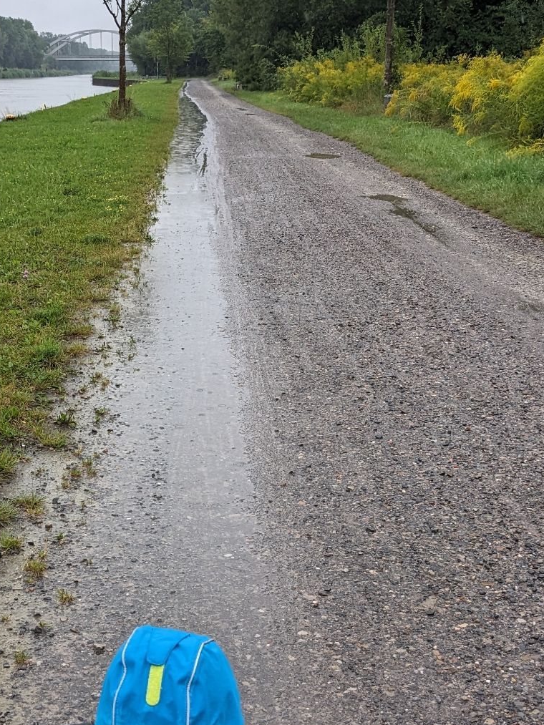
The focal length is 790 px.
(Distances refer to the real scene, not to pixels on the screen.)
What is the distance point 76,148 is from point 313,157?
18.8 ft

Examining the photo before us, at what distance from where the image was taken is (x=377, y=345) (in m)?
6.33

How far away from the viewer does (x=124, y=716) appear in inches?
62.2

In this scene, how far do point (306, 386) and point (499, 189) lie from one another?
7.96m

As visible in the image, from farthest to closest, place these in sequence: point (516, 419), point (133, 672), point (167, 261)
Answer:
1. point (167, 261)
2. point (516, 419)
3. point (133, 672)

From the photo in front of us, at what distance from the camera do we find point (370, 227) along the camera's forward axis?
34.5 feet

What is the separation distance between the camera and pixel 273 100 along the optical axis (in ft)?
124

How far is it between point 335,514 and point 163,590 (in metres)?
1.05

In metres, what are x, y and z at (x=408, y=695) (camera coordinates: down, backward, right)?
(1.17, -2.82, 0.47)

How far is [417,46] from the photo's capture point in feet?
103

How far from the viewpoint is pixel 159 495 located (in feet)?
13.4

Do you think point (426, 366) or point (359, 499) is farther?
point (426, 366)

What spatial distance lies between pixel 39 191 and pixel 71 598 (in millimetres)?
10296

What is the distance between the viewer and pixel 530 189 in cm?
1201

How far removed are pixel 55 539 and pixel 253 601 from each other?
100 cm

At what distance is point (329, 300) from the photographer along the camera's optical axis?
24.5 feet

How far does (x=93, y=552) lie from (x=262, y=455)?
1312mm

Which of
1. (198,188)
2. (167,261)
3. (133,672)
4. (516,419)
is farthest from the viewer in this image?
(198,188)

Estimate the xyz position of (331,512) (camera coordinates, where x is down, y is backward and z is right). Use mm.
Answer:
(753, -4005, 285)

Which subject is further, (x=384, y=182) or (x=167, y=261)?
(x=384, y=182)

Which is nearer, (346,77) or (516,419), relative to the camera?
(516,419)

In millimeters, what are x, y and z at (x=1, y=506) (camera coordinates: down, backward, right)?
(714, -3781, -1338)

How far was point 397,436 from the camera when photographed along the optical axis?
481 cm
